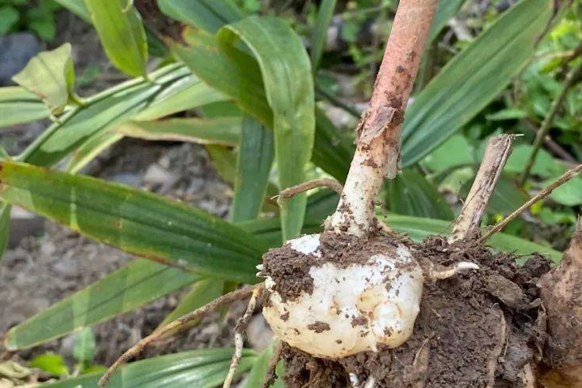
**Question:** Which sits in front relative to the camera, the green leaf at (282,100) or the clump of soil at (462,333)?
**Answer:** the clump of soil

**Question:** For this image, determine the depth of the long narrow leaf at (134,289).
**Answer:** 55.5 centimetres

